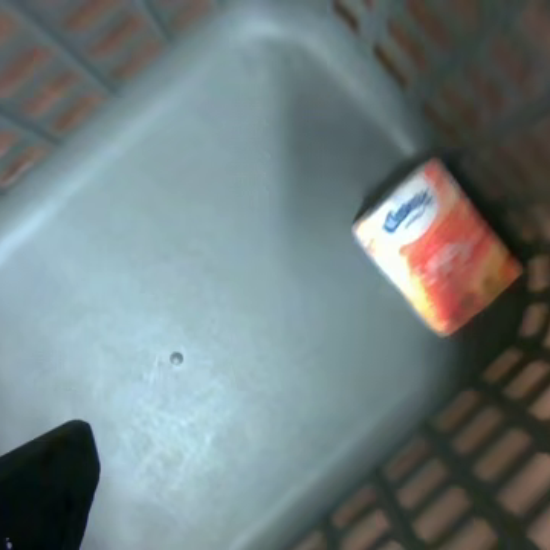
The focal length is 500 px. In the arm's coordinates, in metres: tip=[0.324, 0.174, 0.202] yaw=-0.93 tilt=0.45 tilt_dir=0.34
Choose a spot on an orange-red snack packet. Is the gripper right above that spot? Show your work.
Orange-red snack packet: at (423, 234)
Spot straight below the gripper: (281, 328)
Offset right in the picture ~ 0.066 m
Offset up in the picture ~ 0.050 m
Picture right, in the arm's axes = (cos(yaw), sin(yaw)) = (cos(-0.93), sin(-0.93)) = (0.598, -0.802)
Picture up, in the arm's axes = (-sin(yaw), cos(yaw)) = (0.802, 0.598)
Move = offset right * picture right + offset up * picture up = 0.066 * (0.598, -0.802) + 0.050 * (0.802, 0.598) = (0.080, -0.023) m
Target = tip + move = (0.324, 0.174) + (0.080, -0.023) = (0.404, 0.151) m
Length of the move = sqrt(0.080**2 + (-0.023)**2) = 0.083 m
Lined up (within 0.02 m)? 0.083 >= 0.02, so no
